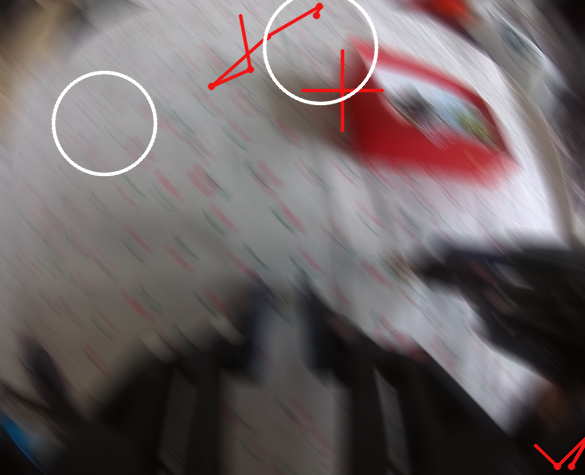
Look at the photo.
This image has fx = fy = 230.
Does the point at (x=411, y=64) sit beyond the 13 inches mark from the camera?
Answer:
nope
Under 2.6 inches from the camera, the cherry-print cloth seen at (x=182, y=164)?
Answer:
nope
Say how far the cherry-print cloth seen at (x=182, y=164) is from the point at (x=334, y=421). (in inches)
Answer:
7.8
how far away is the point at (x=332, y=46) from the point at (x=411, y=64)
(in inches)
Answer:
4.0
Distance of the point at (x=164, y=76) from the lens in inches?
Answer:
6.1
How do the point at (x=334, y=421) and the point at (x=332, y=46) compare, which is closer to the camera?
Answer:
point at (x=334, y=421)
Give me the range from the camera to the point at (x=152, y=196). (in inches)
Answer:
5.0
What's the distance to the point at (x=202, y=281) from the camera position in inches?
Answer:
4.8
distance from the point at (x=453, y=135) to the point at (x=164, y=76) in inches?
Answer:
10.3
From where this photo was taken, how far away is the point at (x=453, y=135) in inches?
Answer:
4.8
